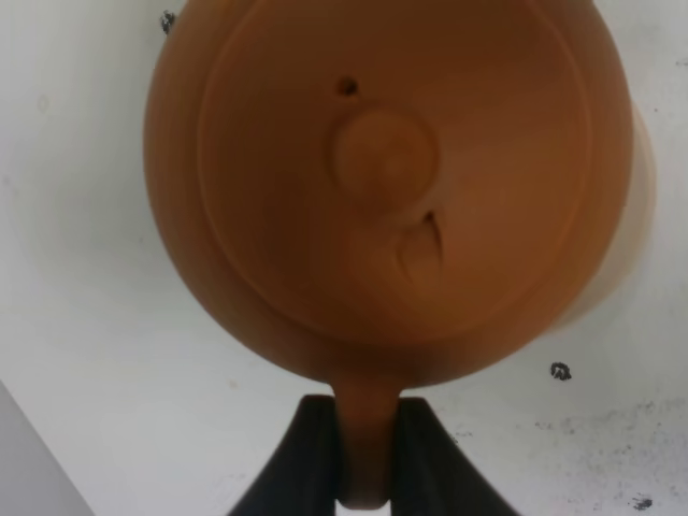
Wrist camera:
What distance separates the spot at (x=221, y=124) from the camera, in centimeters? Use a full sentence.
Along the camera's viewing axis, the spot at (x=221, y=124) is 8.6 cm out.
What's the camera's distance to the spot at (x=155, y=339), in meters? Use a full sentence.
The distance from the camera to the spot at (x=155, y=339) is 0.294 m.
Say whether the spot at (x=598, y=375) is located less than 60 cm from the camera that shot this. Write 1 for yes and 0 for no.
1
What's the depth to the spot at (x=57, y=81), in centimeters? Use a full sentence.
Relative to the camera, the spot at (x=57, y=81) sits at a depth of 25.1 cm.
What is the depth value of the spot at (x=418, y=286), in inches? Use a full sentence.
The spot at (x=418, y=286) sits 3.5 in from the camera.
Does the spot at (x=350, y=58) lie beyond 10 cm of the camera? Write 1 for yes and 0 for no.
0
